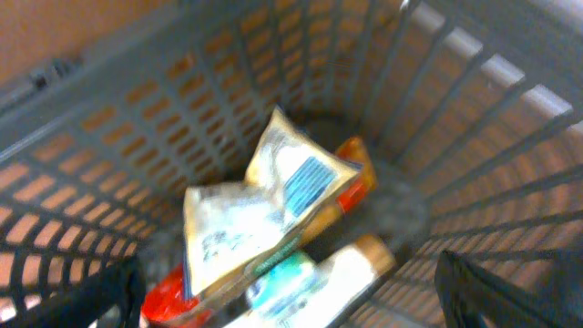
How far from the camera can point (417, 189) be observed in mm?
388

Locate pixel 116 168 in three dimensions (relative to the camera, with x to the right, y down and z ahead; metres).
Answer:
(-0.159, 0.003, 0.265)

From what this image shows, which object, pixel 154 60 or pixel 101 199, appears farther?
pixel 101 199

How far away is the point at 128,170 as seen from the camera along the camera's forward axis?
0.28 meters

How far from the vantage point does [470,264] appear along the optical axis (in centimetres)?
8.3

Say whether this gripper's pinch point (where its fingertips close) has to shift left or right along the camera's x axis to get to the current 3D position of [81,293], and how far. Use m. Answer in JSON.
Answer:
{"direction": "left", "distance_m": 0.048}

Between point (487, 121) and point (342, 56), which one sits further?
point (342, 56)

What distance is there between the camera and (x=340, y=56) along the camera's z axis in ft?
1.12

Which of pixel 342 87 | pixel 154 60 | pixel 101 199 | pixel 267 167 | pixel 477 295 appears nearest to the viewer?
pixel 477 295

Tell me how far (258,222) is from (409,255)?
19.1 cm

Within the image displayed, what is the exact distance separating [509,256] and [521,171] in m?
0.07

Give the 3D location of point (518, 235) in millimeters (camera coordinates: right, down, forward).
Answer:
(165, 51, 213)

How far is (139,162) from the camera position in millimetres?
280

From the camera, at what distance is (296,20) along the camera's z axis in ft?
0.95

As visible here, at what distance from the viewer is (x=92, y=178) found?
0.837ft

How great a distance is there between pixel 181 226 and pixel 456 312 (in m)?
0.37

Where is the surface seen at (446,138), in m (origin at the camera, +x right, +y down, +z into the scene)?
(0.158, -0.028, 0.302)

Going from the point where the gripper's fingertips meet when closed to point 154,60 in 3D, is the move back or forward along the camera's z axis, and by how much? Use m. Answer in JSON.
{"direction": "forward", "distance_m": 0.125}

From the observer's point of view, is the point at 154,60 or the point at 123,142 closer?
the point at 154,60

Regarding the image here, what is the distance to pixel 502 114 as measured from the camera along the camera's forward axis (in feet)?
0.78

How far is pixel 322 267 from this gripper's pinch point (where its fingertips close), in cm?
26.9

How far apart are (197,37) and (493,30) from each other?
22.0cm

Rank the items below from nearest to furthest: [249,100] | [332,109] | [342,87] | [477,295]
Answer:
[477,295] → [249,100] → [342,87] → [332,109]

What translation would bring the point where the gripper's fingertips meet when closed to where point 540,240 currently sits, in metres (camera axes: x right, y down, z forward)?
(0.161, 0.015, 0.094)

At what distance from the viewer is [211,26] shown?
0.23m

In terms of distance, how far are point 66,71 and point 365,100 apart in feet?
0.99

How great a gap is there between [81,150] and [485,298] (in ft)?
0.89
